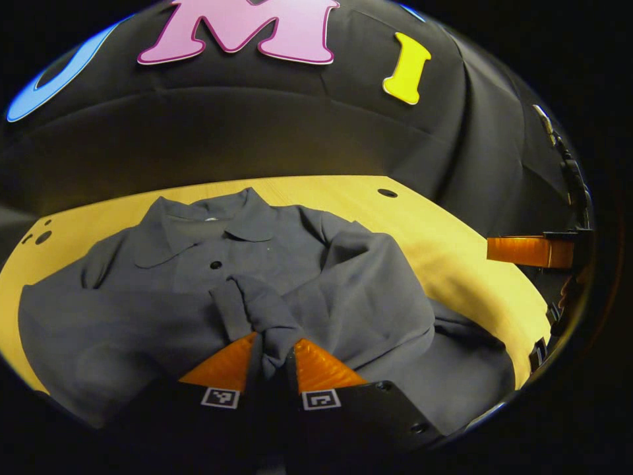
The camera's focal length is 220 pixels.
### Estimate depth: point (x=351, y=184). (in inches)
About 20.5 in from the camera.

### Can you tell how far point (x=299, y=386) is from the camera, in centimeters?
About 7.2 cm.

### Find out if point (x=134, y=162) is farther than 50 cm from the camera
No

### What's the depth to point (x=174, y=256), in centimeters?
Its depth is about 21.7 cm.

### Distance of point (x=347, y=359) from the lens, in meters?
The camera is 0.141 m from point (x=347, y=359).

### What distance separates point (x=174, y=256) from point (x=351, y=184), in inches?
Around 17.4 in, point to point.

